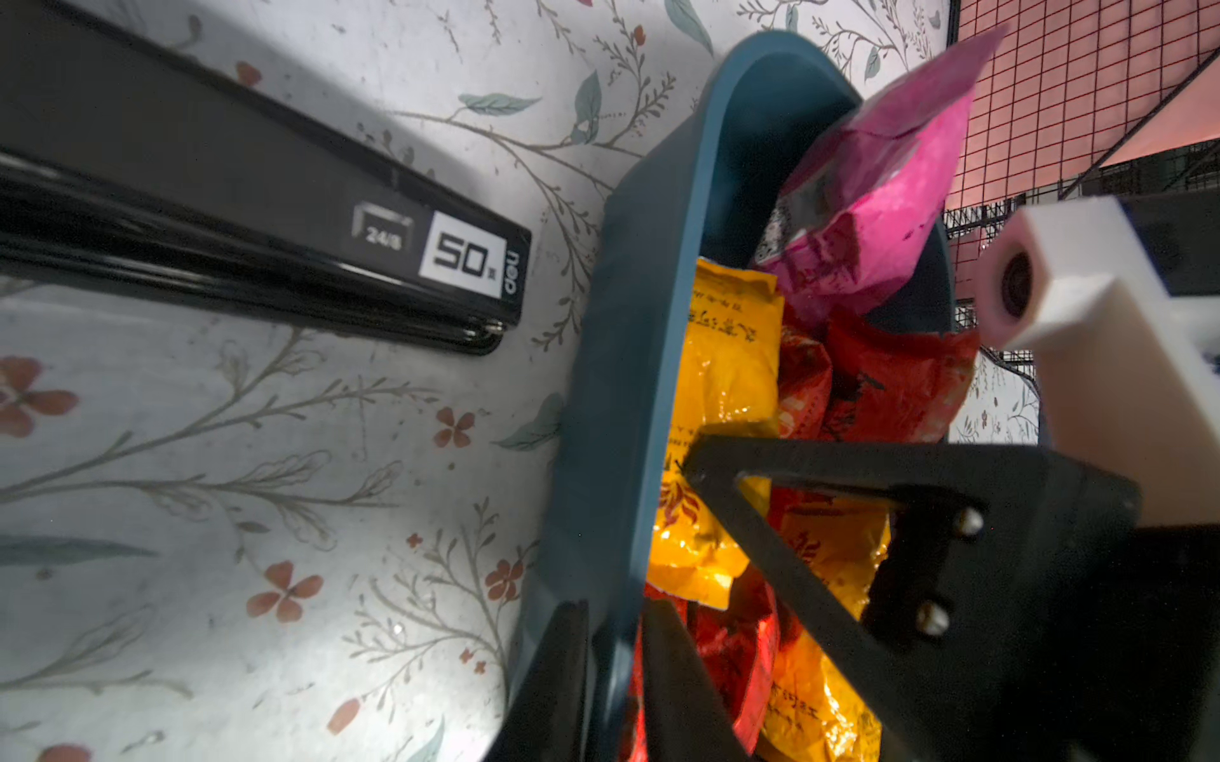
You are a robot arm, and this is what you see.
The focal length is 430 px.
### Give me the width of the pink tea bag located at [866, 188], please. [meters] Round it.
0.04 metres

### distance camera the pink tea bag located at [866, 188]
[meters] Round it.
0.12 metres

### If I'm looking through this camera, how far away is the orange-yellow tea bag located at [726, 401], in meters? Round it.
0.13 metres

